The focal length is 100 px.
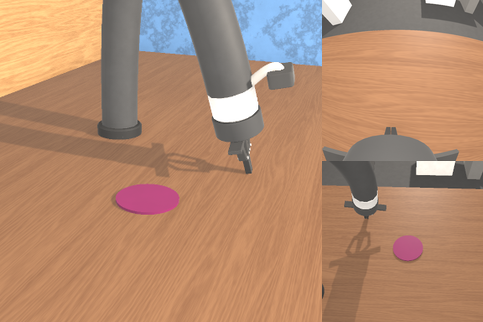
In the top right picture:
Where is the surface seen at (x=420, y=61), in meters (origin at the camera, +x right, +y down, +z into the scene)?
(0.030, -0.032, 0.172)

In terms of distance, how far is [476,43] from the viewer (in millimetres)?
171

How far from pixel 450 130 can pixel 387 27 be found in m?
1.21

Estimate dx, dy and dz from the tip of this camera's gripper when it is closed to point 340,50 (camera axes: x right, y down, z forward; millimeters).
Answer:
(-121, -143, 49)

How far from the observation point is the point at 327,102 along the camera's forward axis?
169 millimetres

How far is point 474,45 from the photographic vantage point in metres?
0.17

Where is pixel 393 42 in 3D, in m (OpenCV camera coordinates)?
(-0.015, -0.071, 0.186)

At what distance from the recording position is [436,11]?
1106 mm

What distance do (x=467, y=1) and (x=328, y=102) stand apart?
1.70 m

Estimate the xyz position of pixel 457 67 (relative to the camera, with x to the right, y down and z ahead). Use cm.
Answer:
(9.7, -2.2, 16.3)

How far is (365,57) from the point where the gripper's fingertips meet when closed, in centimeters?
13.6

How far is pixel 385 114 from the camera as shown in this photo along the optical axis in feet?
0.51

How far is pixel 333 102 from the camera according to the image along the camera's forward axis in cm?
16.9

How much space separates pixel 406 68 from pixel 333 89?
0.15 meters

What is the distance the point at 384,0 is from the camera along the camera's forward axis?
4.099 ft

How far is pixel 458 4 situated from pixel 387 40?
5.537ft

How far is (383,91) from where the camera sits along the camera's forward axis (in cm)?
16.6

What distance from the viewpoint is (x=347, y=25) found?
1.20 meters

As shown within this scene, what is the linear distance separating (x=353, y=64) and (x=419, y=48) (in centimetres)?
12.6

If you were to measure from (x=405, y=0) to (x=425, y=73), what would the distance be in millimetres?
1558
